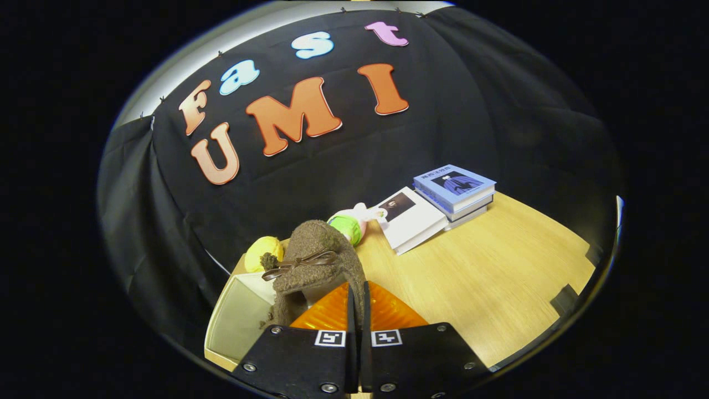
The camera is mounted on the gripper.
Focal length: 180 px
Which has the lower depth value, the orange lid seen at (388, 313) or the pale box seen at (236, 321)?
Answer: the orange lid
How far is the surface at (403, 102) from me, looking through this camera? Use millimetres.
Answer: 665 millimetres
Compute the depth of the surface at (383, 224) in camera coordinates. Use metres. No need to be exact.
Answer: 0.56 metres
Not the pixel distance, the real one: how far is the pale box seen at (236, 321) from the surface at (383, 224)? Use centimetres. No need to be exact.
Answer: 51 centimetres
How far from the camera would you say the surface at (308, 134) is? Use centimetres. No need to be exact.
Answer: 68 centimetres
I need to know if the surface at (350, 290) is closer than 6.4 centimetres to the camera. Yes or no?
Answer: no
